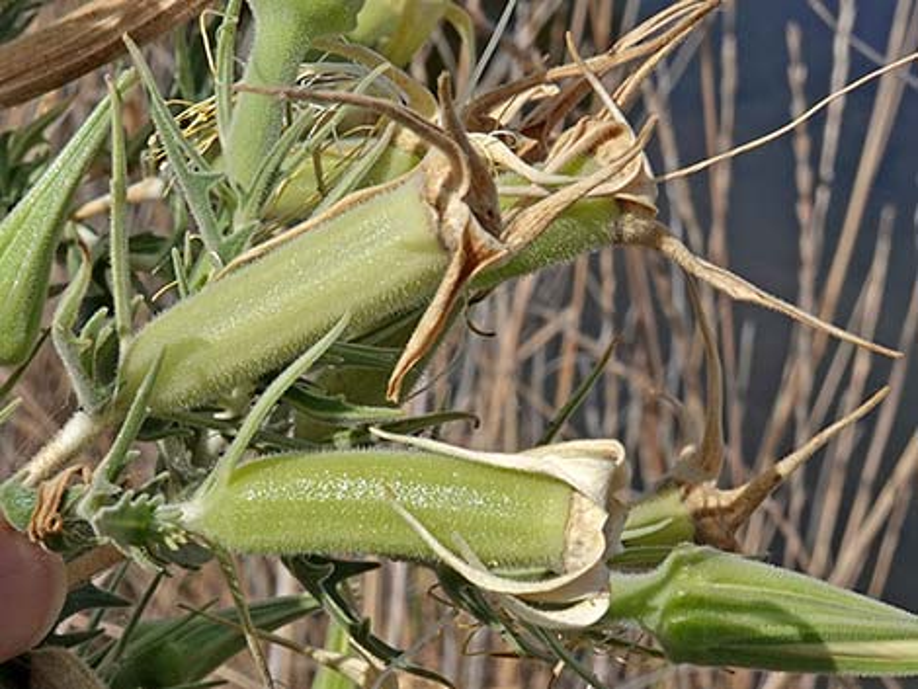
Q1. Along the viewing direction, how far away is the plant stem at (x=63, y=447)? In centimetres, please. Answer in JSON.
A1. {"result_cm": 25.4}

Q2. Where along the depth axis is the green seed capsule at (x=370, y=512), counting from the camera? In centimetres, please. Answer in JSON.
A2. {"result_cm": 23.6}

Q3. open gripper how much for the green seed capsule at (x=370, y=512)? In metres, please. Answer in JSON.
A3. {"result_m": 0.010}

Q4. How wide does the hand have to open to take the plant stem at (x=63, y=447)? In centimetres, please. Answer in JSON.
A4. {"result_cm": 0.3}

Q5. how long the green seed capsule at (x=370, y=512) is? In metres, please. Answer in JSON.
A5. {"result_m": 0.037}

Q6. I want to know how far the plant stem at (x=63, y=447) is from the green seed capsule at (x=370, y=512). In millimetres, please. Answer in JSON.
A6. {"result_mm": 37}

